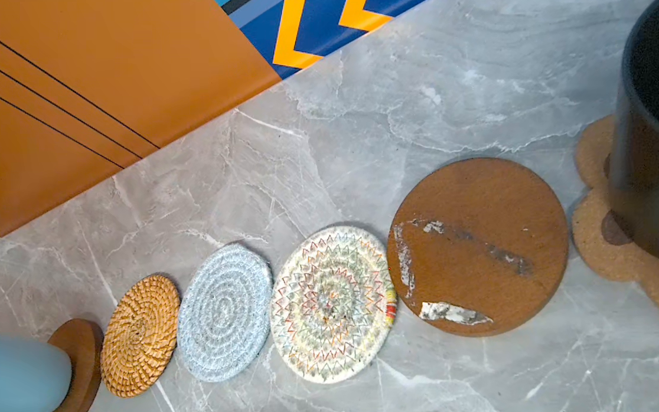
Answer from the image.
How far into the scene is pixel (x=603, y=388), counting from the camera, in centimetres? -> 18.8 centimetres.
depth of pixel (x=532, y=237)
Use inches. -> 8.8 inches.
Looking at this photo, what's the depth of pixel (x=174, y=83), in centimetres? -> 46.5 centimetres.
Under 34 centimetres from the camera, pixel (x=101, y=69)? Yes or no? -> No.
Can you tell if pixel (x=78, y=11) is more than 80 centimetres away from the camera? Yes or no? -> No.
